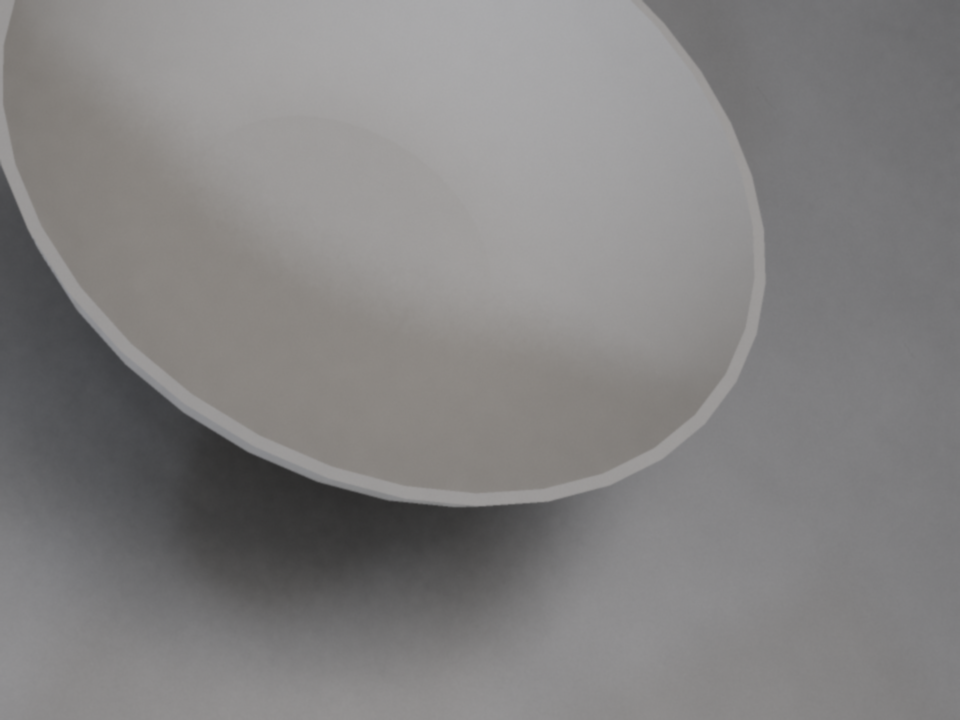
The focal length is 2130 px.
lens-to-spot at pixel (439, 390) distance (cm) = 50.8
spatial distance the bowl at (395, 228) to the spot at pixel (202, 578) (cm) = 11.3
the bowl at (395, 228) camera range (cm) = 53.0
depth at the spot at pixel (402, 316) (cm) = 51.6
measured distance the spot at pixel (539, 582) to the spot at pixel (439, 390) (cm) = 5.2
